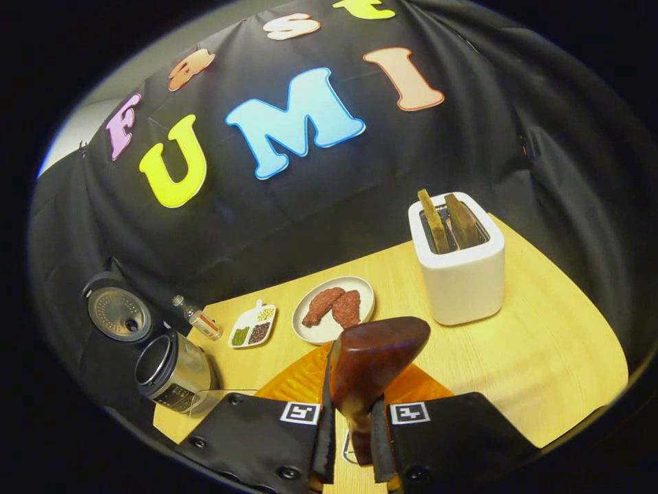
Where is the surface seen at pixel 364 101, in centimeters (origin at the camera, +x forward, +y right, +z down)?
(50.7, 9.1, -48.6)

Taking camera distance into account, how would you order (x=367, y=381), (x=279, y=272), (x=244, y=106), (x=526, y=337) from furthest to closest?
(x=279, y=272) > (x=244, y=106) > (x=526, y=337) > (x=367, y=381)

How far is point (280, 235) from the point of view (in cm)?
68.1

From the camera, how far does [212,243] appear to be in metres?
0.71

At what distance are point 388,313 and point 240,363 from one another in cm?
39.0

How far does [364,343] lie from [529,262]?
1.417 feet

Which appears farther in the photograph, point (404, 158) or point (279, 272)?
point (279, 272)

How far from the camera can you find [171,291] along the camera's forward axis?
0.82 meters

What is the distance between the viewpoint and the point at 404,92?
485 millimetres

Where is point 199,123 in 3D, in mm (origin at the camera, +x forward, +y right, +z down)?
(520, -446, -465)

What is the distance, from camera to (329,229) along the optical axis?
0.66 metres

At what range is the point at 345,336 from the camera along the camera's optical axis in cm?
7.0

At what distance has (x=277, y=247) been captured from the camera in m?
0.70

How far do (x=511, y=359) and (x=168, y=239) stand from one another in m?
1.06

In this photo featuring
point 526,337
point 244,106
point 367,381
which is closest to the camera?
point 367,381

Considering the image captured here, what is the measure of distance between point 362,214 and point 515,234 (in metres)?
0.43

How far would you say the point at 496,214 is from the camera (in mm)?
604

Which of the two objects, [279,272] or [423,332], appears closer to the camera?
[423,332]

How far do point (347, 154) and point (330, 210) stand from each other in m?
0.20

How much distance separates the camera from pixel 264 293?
713mm

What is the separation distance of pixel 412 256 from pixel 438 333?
254 millimetres

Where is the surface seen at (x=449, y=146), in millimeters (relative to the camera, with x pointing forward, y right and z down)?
(546, 369, -364)

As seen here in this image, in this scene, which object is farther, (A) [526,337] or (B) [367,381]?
(A) [526,337]
